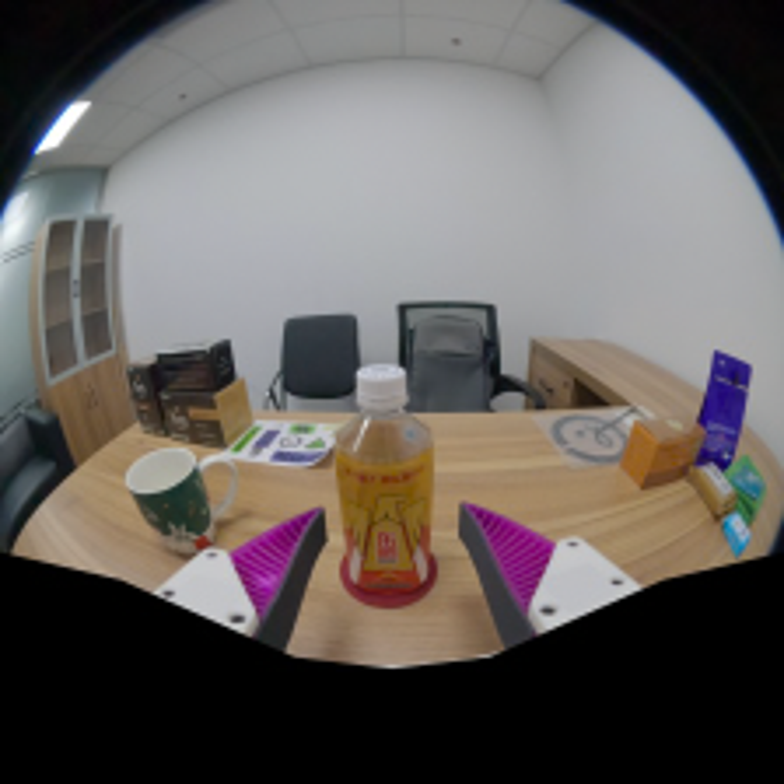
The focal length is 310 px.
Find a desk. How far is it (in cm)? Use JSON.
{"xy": [526, 474], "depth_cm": 37.6}
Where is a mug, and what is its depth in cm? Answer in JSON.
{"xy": [169, 495], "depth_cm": 20.1}
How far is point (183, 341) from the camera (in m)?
1.654
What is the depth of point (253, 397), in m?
1.775
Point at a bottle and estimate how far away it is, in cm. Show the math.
Position in the image: (386, 505)
Edges: (337, 481), (432, 481)
Apparent span = 432 - 337 = 95 px
Real span: about 5.6 cm
Distance = focal length * real span / apparent span = 310 * 5.6 / 95 = 18.3 cm
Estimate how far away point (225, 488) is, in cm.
35.1
